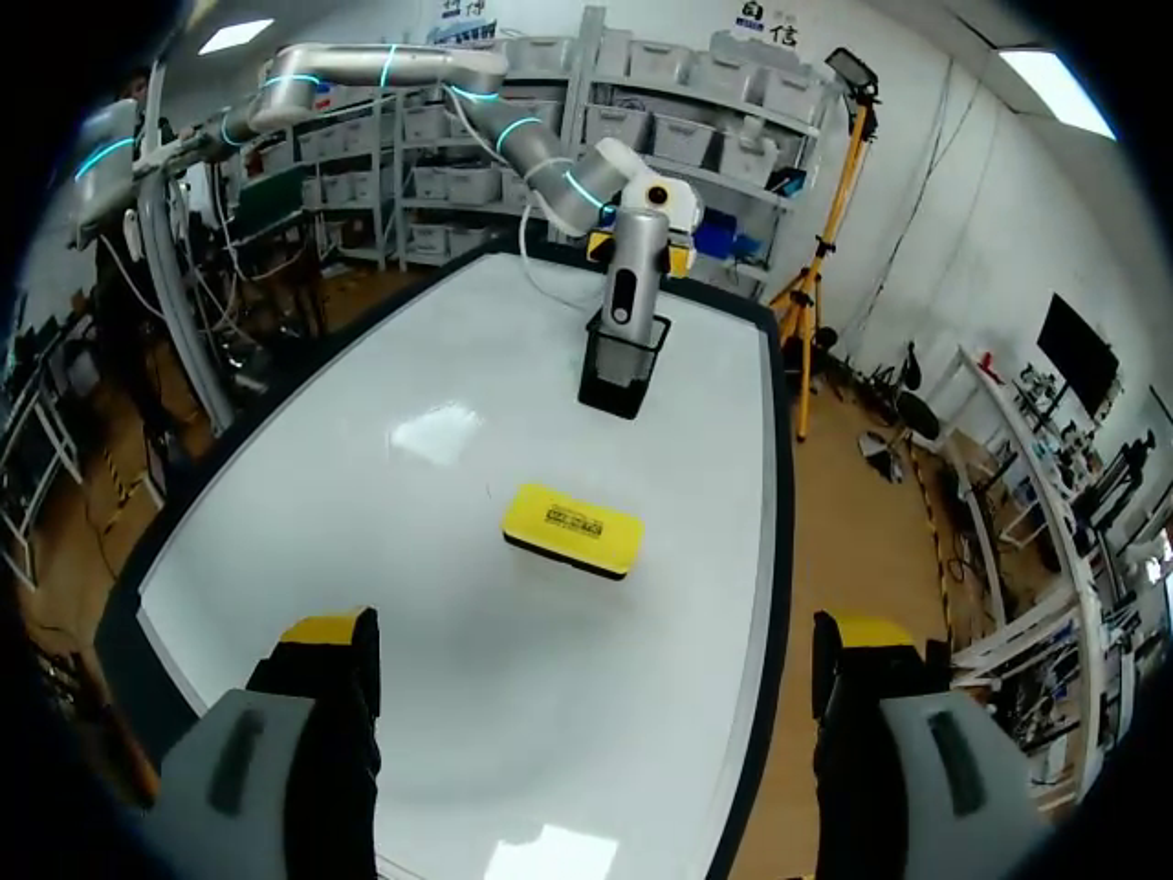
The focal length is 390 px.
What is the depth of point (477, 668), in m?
0.237
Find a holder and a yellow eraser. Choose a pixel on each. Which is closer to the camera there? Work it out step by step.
Holder: pixel (616, 398), depth ≈ 42.5 cm
Yellow eraser: pixel (596, 539), depth ≈ 29.8 cm
Depths: 29.8 < 42.5
Closer to the camera: yellow eraser
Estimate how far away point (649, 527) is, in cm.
34.3
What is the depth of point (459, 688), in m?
0.223
